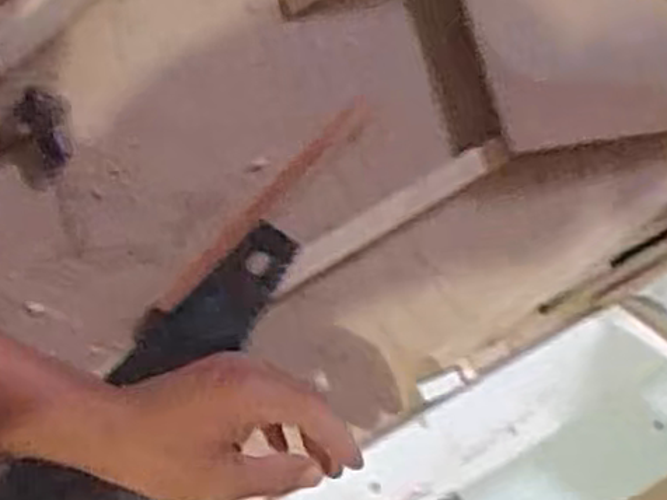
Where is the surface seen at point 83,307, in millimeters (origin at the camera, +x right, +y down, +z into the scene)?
(-182, 42, 668)

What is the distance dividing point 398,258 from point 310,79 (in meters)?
0.157

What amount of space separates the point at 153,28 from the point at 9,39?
12.2 cm

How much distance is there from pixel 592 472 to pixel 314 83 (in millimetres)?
343

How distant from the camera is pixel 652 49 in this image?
79.6 cm

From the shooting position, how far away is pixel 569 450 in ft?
2.285

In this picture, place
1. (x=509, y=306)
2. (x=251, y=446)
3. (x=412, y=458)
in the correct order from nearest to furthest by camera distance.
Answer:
(x=251, y=446) → (x=412, y=458) → (x=509, y=306)

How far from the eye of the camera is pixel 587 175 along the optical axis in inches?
30.05

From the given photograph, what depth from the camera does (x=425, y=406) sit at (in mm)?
684

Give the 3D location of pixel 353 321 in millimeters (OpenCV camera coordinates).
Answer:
(12, 51, 708)

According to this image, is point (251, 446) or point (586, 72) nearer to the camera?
point (251, 446)

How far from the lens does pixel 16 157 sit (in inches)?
26.73

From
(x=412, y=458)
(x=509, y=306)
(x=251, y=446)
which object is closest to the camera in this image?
(x=251, y=446)

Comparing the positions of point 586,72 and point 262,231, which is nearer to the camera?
point 262,231

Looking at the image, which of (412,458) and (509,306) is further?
(509,306)

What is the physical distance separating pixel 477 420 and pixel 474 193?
173 mm

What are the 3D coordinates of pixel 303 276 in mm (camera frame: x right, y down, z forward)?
(-24, 18, 702)

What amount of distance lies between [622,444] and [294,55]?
0.370m

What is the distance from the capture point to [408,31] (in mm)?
750

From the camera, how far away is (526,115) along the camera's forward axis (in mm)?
759

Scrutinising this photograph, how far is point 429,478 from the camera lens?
0.666 metres

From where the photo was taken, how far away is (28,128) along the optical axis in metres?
0.681

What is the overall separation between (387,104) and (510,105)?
0.319 feet
